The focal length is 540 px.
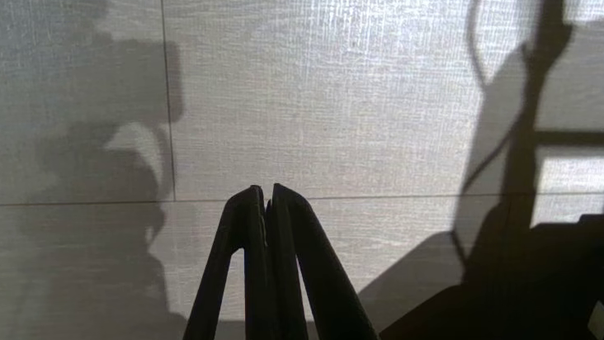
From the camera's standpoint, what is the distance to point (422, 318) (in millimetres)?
506

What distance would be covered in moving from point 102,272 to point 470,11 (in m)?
0.36

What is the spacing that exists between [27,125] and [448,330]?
0.41m

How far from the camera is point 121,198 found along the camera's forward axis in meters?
0.43

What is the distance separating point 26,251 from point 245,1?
0.913 feet

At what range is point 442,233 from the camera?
47.9cm

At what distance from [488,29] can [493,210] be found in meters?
0.15

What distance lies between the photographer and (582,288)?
49.3 cm

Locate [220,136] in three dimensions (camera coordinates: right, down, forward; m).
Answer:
(-0.065, -0.027, 0.429)

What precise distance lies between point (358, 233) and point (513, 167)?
134 mm

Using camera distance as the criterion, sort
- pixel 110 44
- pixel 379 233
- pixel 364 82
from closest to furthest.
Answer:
pixel 110 44
pixel 364 82
pixel 379 233

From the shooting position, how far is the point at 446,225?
47.8 centimetres

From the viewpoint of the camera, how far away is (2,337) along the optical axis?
0.46 metres

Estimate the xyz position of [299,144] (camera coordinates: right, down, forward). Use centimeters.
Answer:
(-0.3, -2.0, 44.0)

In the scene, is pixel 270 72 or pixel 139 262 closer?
pixel 270 72

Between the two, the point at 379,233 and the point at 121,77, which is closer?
the point at 121,77

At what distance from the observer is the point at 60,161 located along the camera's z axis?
0.42 metres

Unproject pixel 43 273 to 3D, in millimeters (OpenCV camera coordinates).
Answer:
(-230, 91, 447)

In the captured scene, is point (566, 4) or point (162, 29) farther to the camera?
point (566, 4)

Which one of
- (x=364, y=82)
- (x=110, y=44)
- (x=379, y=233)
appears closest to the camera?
(x=110, y=44)

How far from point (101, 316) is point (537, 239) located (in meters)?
0.39

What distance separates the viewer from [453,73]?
437mm

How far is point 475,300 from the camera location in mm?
506
